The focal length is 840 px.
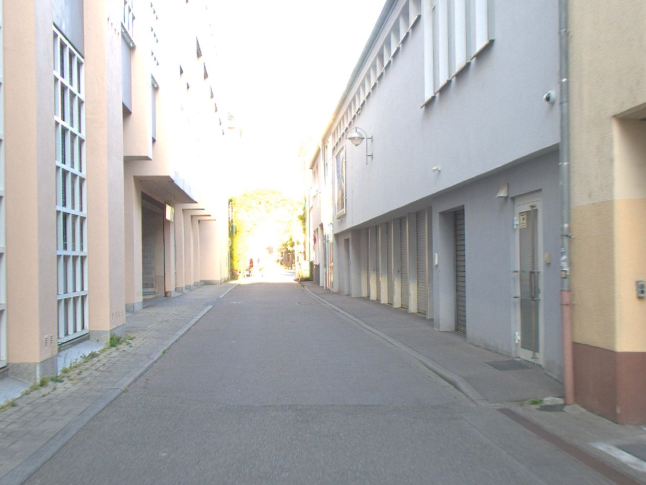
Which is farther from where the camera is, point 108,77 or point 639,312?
point 108,77

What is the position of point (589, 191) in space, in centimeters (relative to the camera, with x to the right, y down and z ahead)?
(282, -51, 890)

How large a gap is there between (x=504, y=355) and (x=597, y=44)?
17.1ft

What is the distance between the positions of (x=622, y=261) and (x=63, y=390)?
611cm

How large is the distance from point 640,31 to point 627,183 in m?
1.37

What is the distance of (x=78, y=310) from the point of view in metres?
13.2

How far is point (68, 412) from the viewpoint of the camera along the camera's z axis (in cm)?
823

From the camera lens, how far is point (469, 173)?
14.0 metres

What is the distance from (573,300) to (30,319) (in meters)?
6.05

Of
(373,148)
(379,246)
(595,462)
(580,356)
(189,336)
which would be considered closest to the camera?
(595,462)

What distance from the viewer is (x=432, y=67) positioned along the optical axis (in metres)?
17.6

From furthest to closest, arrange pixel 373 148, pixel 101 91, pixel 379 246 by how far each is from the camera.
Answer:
pixel 379 246 → pixel 373 148 → pixel 101 91

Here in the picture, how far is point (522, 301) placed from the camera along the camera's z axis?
39.7 ft

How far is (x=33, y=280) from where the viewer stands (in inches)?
376

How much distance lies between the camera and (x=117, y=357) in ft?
41.4

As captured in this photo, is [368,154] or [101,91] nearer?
[101,91]

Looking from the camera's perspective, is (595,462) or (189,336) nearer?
(595,462)

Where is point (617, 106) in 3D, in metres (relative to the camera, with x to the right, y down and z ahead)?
(2.84, -1.24, 8.13)

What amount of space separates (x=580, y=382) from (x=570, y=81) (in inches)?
122

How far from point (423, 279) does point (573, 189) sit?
45.3 ft

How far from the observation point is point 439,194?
16.9m

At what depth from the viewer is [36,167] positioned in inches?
379

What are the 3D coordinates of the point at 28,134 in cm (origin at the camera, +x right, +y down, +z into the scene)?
(-332, -116, 959)
